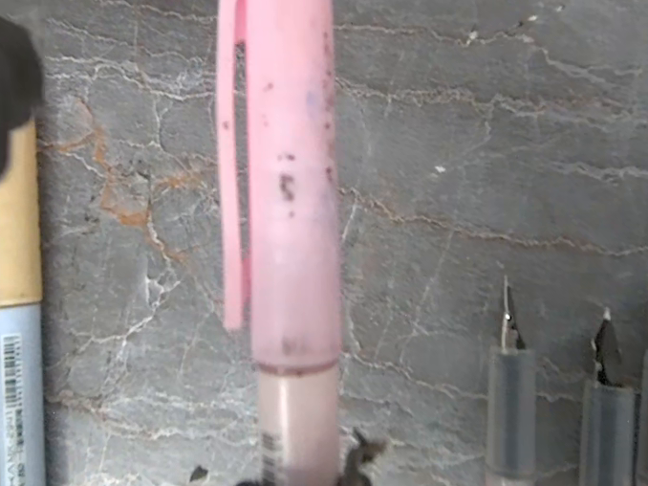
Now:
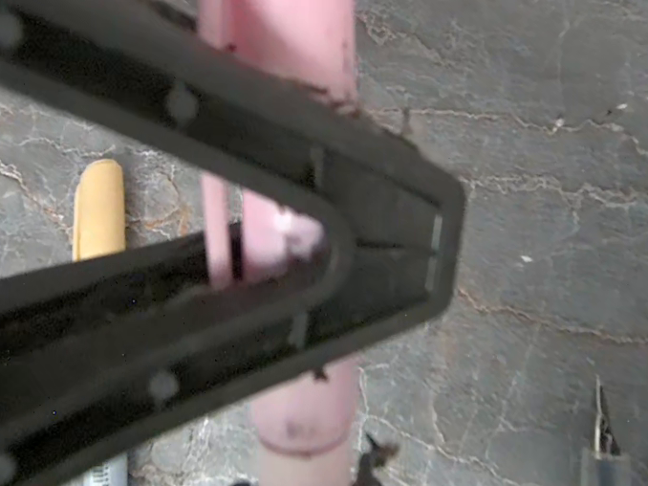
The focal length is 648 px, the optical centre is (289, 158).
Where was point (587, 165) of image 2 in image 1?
[499, 75]
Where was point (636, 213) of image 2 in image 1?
[544, 121]
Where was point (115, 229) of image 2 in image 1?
[26, 153]
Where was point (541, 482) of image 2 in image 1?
[452, 382]
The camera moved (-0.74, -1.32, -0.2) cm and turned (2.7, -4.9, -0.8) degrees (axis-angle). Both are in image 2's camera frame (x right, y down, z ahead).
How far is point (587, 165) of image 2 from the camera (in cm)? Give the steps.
Same point in image 1: (499, 75)
Lens distortion: small, but non-square pixels can throw off triangulation
Depth ≈ 16.8 cm
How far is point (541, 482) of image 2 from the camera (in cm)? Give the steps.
Same point in image 1: (452, 382)
Lens distortion: small, but non-square pixels can throw off triangulation
Depth ≈ 15.6 cm
